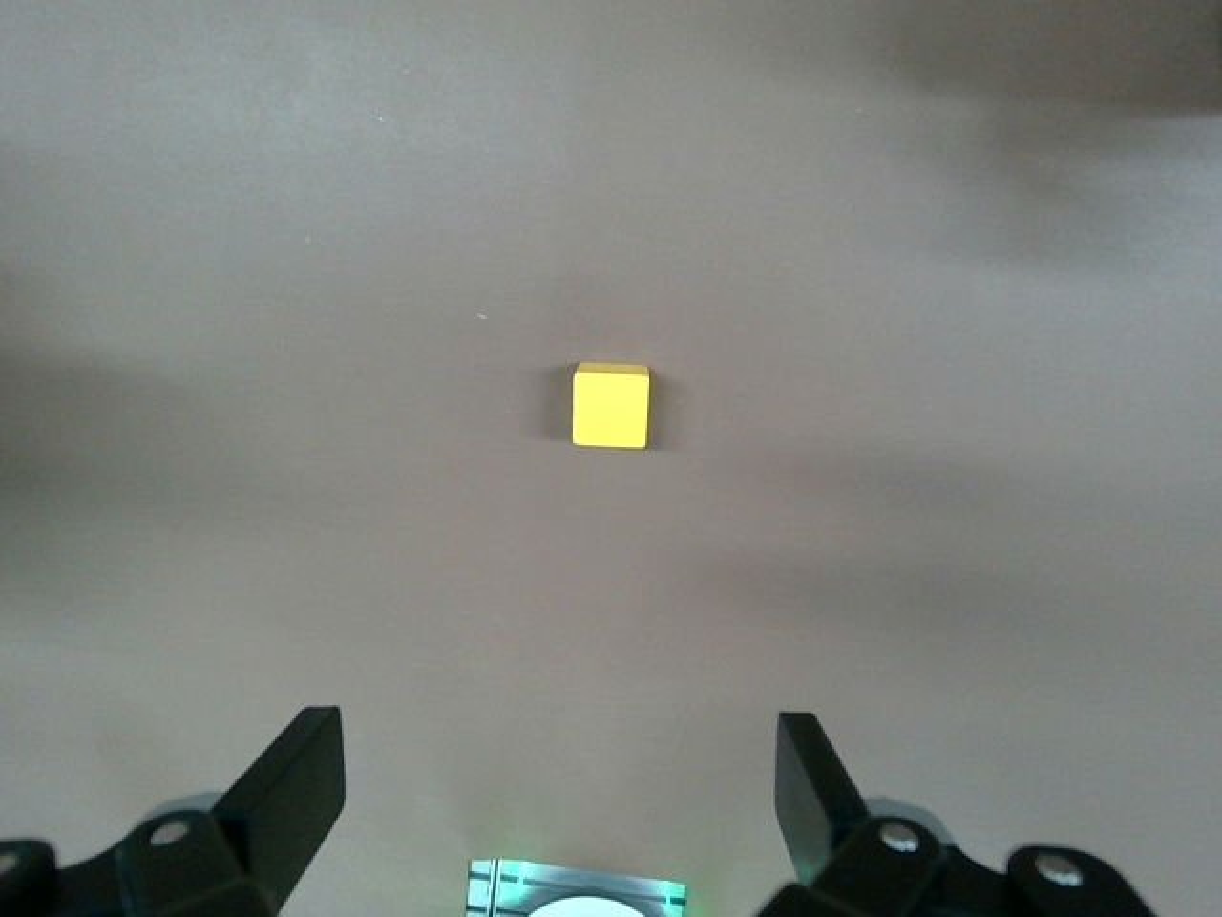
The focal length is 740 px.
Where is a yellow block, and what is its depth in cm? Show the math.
Location: (608, 390)
Opposite edges: (611, 363), (611, 446)
Span in pixels = 446 - 363 = 83 px
Real span ≈ 5.6 cm
Distance = focal length · real span / span in pixels = 740 · 5.6 / 83 = 49.9 cm
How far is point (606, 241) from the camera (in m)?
0.511
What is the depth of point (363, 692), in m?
0.617
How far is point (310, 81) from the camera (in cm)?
48.8
